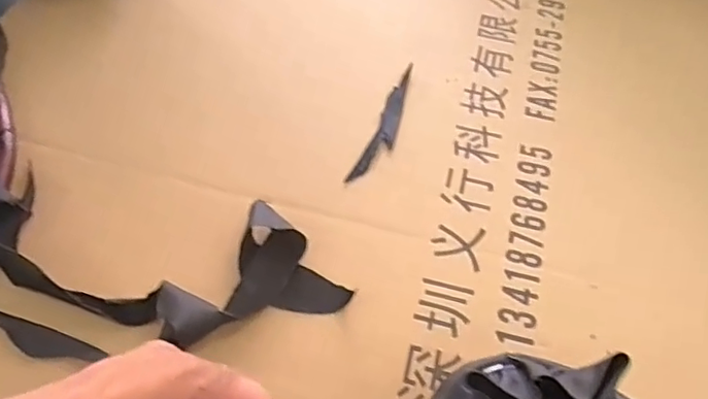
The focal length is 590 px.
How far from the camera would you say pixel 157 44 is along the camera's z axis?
1.371 feet

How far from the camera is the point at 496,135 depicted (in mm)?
368

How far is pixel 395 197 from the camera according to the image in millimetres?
339

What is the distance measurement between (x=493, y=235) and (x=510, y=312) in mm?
46

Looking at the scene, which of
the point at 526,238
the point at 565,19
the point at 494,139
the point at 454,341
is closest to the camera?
the point at 454,341

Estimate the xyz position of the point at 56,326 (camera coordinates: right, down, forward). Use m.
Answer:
(-0.139, 0.059, 0.282)

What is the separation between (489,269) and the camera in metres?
0.31

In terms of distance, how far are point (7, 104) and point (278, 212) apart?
0.19 m

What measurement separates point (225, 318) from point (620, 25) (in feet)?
1.18

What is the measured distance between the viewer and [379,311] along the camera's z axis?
0.30 m

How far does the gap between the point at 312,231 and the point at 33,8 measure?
0.907ft

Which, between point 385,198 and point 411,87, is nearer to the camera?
point 385,198

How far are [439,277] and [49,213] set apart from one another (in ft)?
0.70

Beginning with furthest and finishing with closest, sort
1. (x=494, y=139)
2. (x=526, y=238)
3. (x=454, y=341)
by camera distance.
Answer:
(x=494, y=139) > (x=526, y=238) > (x=454, y=341)

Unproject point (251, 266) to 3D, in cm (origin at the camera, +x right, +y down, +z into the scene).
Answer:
(-5.2, 3.4, 30.5)

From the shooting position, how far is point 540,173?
1.150ft

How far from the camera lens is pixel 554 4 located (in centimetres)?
44.8

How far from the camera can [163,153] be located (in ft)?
1.23

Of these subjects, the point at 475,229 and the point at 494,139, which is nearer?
the point at 475,229

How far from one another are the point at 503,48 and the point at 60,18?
31.3 cm

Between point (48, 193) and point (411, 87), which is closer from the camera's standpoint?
point (48, 193)

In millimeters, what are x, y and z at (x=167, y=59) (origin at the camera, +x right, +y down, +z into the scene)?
(-129, -97, 412)

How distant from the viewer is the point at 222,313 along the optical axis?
282 millimetres
